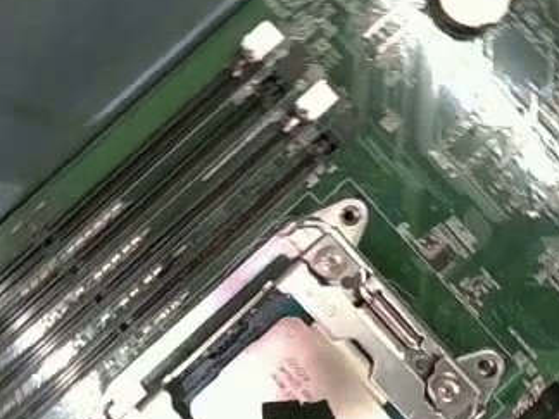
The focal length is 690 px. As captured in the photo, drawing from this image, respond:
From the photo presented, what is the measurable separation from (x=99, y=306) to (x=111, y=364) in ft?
0.054

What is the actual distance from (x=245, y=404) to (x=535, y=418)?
3.07 inches

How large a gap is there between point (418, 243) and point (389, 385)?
0.126 feet

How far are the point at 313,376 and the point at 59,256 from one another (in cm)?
7.5

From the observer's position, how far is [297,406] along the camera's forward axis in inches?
6.05

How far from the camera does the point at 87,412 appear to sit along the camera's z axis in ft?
0.620

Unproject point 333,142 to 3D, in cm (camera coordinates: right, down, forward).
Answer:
(1.4, -1.7, 17.4)

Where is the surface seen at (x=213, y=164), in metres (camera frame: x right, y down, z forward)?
(-0.018, -0.012, 0.186)

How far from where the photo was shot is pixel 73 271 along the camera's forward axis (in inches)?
7.32

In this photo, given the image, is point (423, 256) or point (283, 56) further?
point (423, 256)

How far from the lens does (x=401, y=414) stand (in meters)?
0.185

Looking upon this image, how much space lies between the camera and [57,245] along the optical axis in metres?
0.185

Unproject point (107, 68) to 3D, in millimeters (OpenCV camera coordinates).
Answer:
(-39, -32, 152)

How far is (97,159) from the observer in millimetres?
187

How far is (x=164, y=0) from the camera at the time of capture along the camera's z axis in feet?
0.473

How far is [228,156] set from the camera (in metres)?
0.186

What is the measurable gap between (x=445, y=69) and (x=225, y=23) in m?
0.063

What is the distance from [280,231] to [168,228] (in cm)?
3.0

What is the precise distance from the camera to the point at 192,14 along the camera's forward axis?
16.7 centimetres
